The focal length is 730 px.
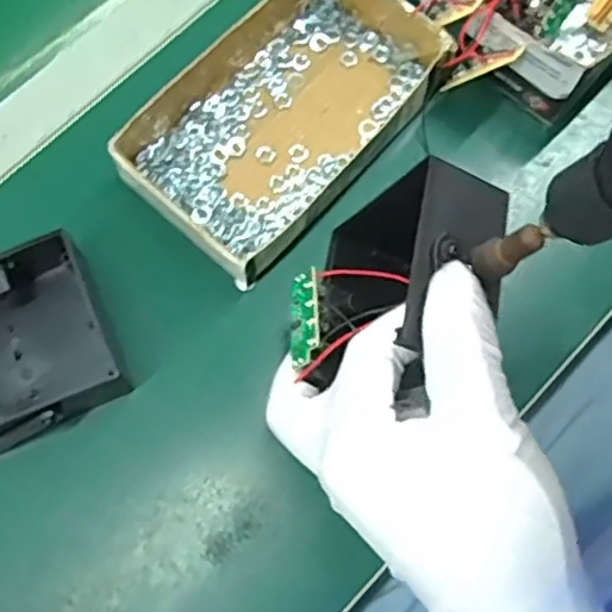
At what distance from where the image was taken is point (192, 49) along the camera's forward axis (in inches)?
18.09

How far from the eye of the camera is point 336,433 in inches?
11.17

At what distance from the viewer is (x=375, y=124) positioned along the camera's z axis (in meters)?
0.43

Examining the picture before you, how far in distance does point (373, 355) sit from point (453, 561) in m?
0.08

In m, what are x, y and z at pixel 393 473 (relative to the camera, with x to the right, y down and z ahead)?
(0.031, 0.060, 0.264)

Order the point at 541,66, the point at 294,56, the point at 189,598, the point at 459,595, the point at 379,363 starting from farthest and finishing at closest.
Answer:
the point at 294,56
the point at 541,66
the point at 189,598
the point at 379,363
the point at 459,595

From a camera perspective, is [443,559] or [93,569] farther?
[93,569]

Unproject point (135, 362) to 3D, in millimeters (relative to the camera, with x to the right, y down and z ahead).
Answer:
(-92, 30, 389)

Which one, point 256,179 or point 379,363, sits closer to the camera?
point 379,363

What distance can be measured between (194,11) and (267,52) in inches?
2.36

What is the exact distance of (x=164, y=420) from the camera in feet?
1.24

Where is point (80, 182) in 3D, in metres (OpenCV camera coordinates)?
(-0.129, -0.071, 0.414)

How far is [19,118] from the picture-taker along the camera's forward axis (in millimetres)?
427

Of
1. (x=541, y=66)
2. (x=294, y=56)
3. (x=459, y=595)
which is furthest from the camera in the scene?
(x=294, y=56)

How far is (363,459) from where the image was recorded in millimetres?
273

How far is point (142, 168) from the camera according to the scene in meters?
0.41

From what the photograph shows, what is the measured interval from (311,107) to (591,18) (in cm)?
17.1

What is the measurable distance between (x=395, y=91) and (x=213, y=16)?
12.7 centimetres

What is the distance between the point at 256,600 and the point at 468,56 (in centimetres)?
30.8

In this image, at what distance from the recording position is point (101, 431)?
1.234 ft

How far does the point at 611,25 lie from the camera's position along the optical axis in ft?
1.42

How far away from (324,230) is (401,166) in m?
0.06

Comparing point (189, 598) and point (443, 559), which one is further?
point (189, 598)
